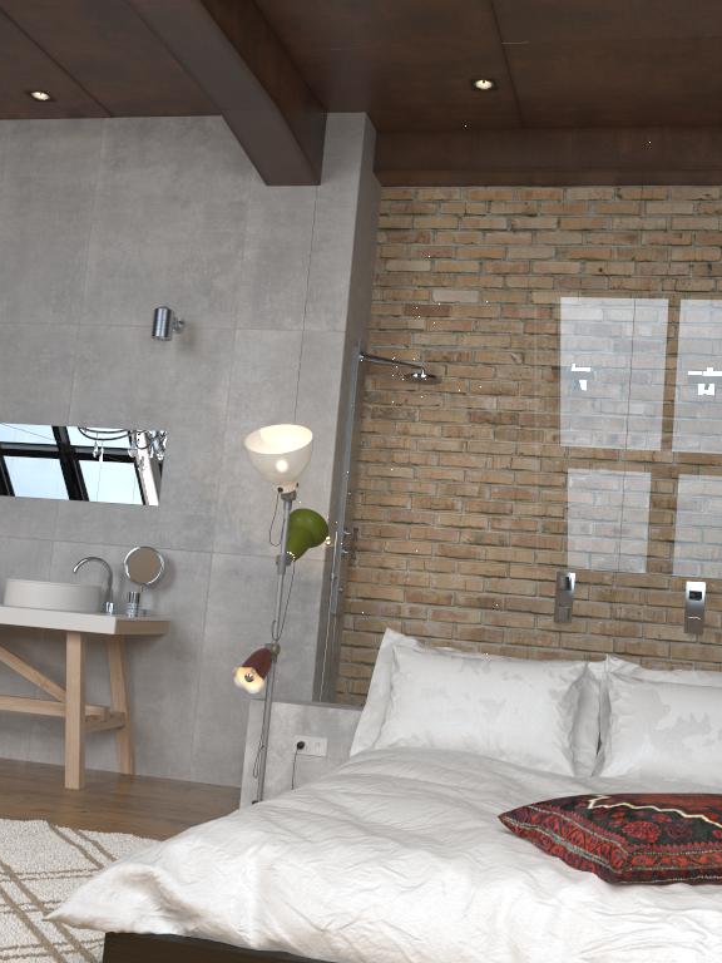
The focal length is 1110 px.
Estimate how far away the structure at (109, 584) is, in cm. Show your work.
Opposite edges: (75, 565), (114, 612)
Real span ≈ 29.7 cm
Apparent span = √((114 − 75)² + (612 − 565)²) = 61 px
Depth = focal length × real span / apparent span = 1110 × 29.7 / 61 = 540.4 cm
